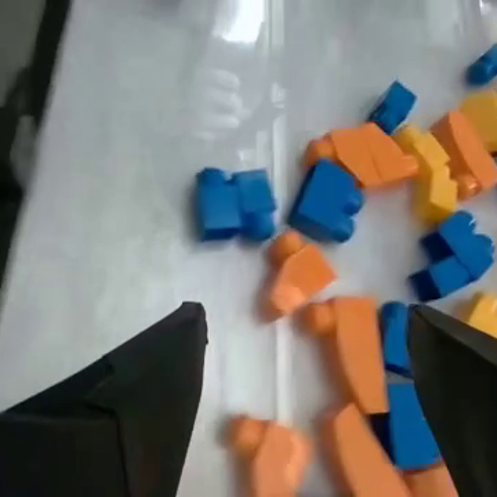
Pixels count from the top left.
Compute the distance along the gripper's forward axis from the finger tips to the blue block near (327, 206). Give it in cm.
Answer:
30 cm
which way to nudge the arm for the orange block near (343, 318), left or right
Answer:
right
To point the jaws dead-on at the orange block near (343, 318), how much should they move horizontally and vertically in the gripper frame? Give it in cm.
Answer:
right 5 cm, down 13 cm
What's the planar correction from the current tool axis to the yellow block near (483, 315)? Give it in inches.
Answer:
right 8 in, down 6 in
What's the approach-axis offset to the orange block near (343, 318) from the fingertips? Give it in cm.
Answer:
23 cm
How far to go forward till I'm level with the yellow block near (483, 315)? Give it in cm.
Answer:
28 cm
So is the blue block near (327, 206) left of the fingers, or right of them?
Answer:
right
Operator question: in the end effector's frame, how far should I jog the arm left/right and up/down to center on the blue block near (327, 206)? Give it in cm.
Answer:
right 4 cm, down 5 cm
